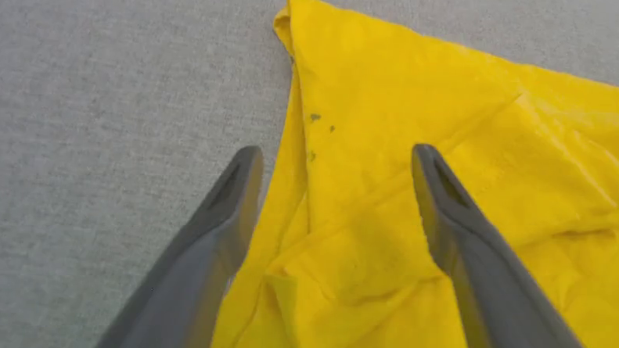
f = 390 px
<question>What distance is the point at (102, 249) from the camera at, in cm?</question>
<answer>Roughly 13.7 centimetres</answer>
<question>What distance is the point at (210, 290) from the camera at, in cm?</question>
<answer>Roughly 7.6 centimetres</answer>
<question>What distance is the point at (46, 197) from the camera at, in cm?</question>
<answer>Roughly 14.2 centimetres</answer>
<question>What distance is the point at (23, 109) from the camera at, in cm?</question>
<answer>Roughly 15.6 centimetres</answer>
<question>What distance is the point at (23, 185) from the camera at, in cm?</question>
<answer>Roughly 14.2 centimetres</answer>
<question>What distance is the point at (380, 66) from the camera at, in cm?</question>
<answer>Roughly 17.5 centimetres</answer>
